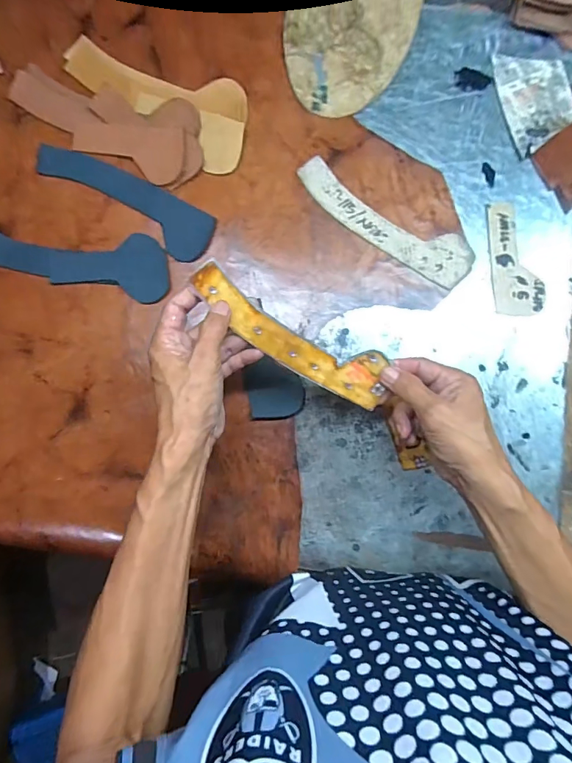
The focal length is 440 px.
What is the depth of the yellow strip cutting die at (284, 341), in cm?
39.2
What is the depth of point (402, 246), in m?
0.469
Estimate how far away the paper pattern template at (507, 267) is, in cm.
47.3
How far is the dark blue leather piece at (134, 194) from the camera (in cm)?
47.0
